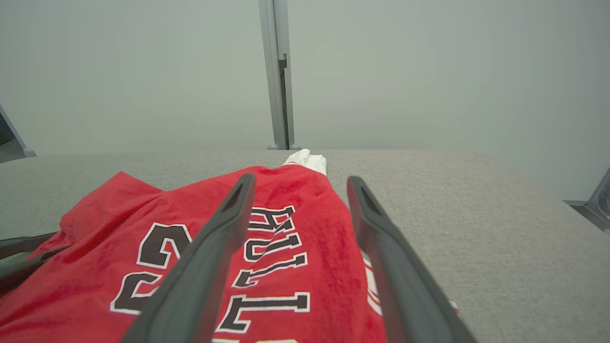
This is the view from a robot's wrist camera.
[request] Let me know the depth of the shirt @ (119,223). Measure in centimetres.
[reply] 23.3 cm.
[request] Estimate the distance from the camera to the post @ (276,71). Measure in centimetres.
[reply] 63.2 cm.
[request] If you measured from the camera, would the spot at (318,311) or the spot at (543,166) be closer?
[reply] The spot at (318,311).
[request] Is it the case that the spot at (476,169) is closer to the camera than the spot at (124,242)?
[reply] No.
